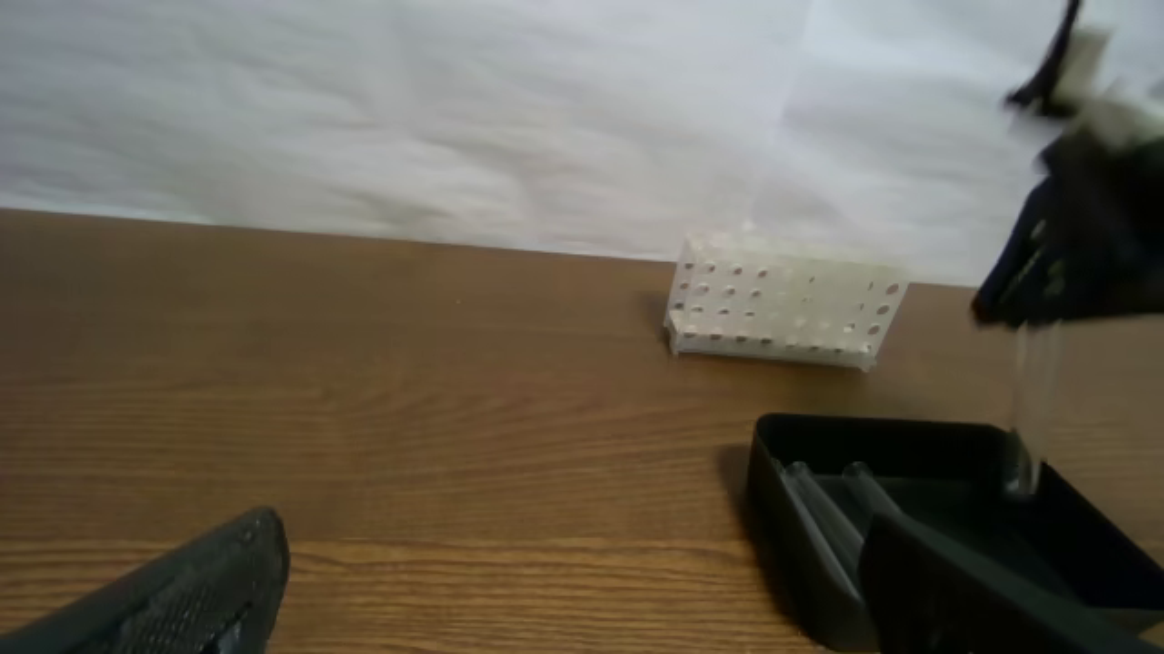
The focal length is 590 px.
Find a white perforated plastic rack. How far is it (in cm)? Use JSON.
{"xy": [773, 298], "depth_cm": 48.0}
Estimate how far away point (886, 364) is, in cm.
52.7
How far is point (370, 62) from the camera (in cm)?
52.4
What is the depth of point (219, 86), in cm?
52.2
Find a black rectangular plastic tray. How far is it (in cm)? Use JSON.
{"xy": [1048, 536], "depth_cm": 34.2}
